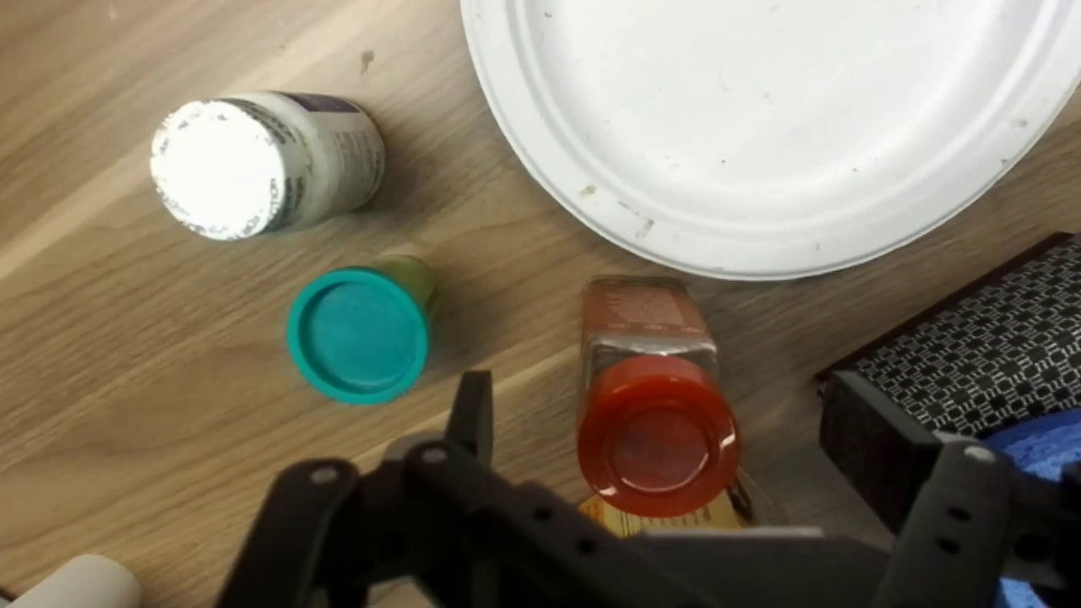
### Using column numbers that increase to the right, is the column of the red-capped sauce bottle at x=659, y=444 the smaller number compared with the white-capped bottle at x=268, y=157? Format: JSON
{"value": "no"}

### Were the red-capped sauce bottle at x=659, y=444 and the white-capped bottle at x=268, y=157 swapped, would the camera then see the white-capped bottle at x=268, y=157 to the left or right of the red-capped sauce bottle at x=659, y=444? Format: JSON
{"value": "right"}

### For a loop over y counting down from height-1 in top-left-origin pixel coordinates, which is reached first, the white-capped bottle at x=268, y=157 or the red-capped sauce bottle at x=659, y=444? Format: JSON
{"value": "the red-capped sauce bottle"}

